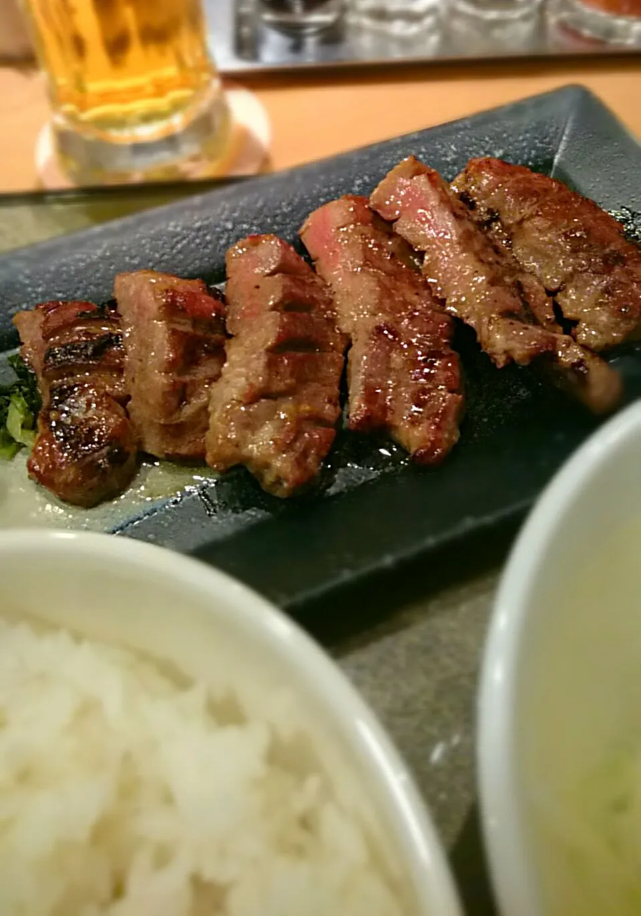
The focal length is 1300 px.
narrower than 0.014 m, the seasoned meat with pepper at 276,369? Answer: No.
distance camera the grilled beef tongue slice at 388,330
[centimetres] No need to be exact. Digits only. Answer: 32
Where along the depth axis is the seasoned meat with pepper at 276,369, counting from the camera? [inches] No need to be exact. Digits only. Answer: 12
